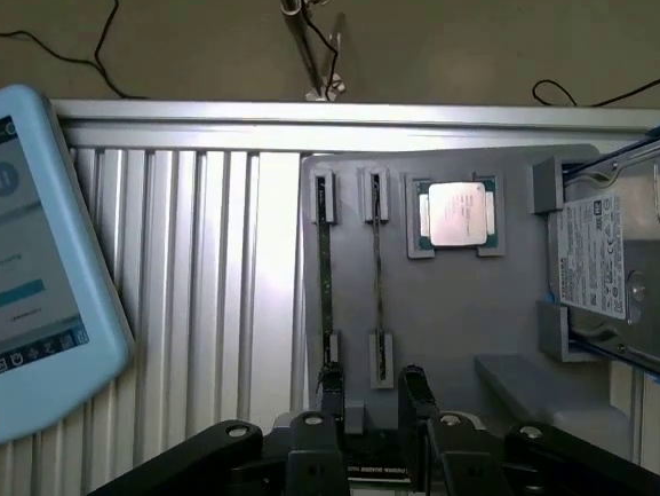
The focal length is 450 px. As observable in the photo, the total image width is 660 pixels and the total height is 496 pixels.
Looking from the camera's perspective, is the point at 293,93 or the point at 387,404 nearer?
the point at 387,404

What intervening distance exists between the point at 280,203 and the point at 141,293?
12.3 centimetres

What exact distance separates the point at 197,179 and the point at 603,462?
0.304 m

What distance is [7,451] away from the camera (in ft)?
1.118

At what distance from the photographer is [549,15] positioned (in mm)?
1097

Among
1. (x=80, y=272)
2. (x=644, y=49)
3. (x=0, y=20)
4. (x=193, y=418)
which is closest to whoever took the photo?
(x=80, y=272)

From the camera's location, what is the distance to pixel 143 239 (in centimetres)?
33.5

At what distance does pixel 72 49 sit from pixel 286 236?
3.929ft

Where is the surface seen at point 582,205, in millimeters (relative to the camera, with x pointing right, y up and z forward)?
(142, 24, 251)

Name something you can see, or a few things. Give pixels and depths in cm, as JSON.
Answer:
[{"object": "grey tray", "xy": [448, 312], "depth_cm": 31.1}, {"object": "silver processor", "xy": [455, 214], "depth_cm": 29.9}, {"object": "counter", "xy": [197, 312], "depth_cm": 33.0}, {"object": "white paper label", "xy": [591, 253], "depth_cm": 24.2}, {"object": "grey drive", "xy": [626, 266], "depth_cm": 20.9}]

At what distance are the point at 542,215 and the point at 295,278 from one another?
17.8cm

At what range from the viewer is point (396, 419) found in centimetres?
31.1

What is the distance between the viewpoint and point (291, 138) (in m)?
0.327

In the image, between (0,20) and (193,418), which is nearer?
(193,418)

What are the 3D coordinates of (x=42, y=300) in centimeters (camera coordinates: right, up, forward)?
(-19.3, -3.5, 30.1)

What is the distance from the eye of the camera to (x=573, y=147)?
0.305 meters

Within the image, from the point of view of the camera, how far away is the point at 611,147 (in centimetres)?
31.0

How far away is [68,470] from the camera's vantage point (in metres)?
0.336
